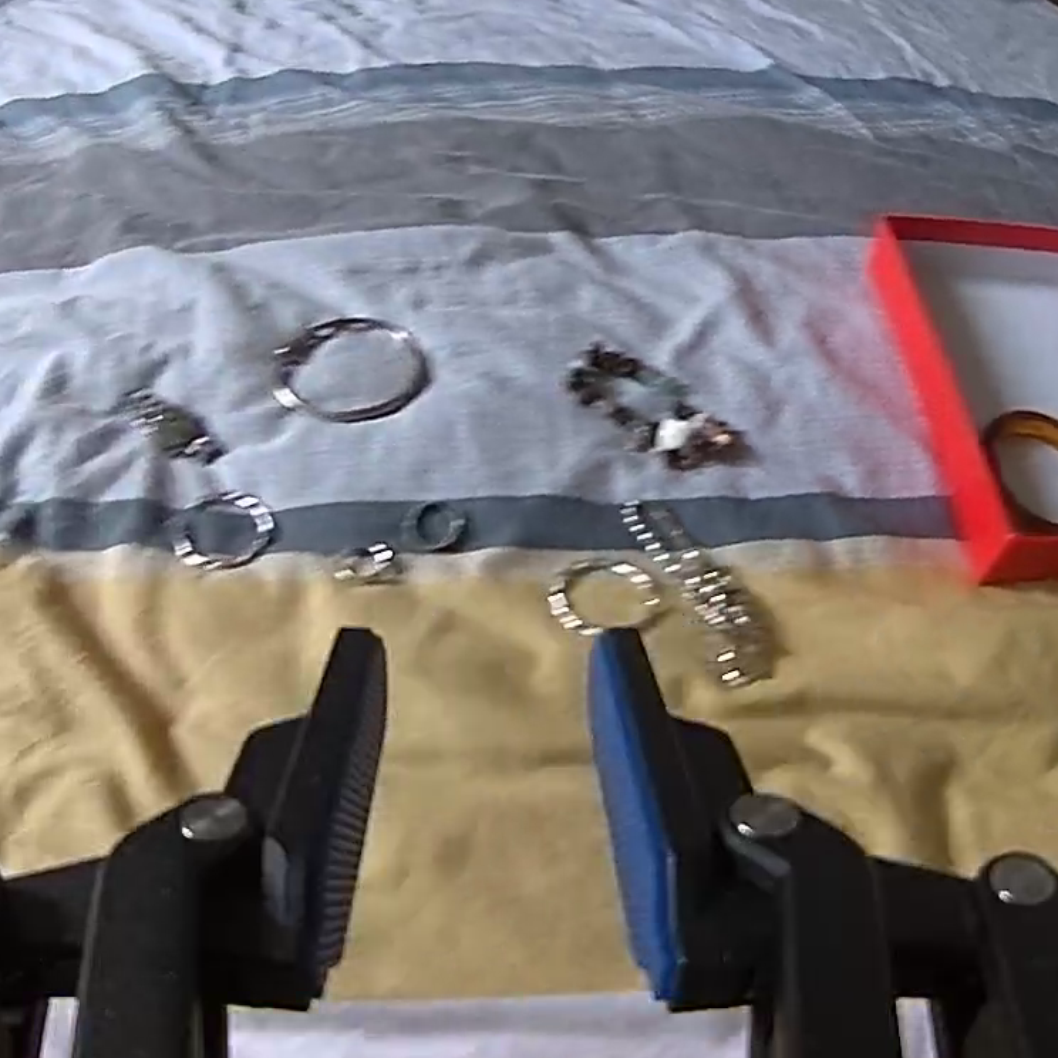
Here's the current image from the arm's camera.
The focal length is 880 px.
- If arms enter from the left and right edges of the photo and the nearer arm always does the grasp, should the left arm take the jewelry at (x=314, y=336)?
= yes
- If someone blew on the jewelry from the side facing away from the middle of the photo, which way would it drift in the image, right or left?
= right
